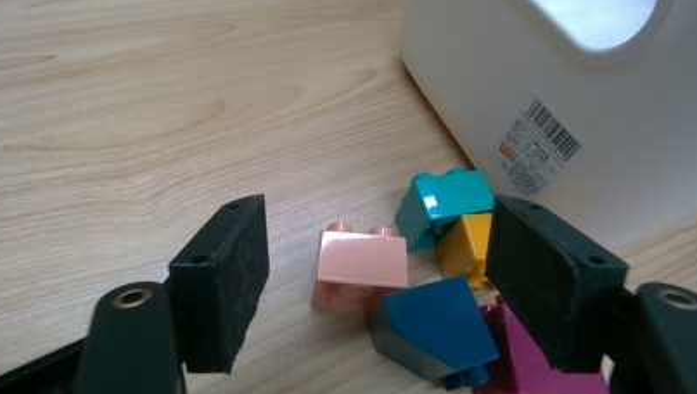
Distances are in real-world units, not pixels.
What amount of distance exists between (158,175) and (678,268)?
256 mm

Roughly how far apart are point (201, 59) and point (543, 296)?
0.209 metres

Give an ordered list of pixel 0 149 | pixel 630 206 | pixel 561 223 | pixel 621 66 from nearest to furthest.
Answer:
pixel 561 223
pixel 621 66
pixel 630 206
pixel 0 149

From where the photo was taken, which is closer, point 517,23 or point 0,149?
point 517,23

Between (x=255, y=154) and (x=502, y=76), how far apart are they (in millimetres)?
116

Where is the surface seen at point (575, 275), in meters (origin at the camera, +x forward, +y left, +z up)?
(0.069, -0.042, -0.014)

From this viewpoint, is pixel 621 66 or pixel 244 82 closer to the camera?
pixel 621 66

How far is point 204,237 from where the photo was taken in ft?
0.252

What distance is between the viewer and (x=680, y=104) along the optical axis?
101 millimetres

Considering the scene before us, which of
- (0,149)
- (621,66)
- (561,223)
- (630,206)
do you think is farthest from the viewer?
(0,149)

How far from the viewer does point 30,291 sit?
0.137m

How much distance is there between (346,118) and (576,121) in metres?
0.112

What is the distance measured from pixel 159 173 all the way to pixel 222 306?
0.124 m

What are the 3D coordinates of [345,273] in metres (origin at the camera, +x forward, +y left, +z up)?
(0.127, 0.001, -0.026)

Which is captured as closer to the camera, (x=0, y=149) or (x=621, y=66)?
(x=621, y=66)

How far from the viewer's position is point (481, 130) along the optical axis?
0.172m

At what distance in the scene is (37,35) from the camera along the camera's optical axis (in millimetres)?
204

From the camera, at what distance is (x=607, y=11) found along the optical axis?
0.383 feet

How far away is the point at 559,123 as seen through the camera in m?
0.133

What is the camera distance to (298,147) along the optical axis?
0.626 feet

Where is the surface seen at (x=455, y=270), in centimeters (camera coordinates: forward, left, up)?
(15.2, -4.3, -3.0)

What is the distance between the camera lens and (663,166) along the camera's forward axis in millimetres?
115

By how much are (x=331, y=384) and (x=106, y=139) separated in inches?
5.94
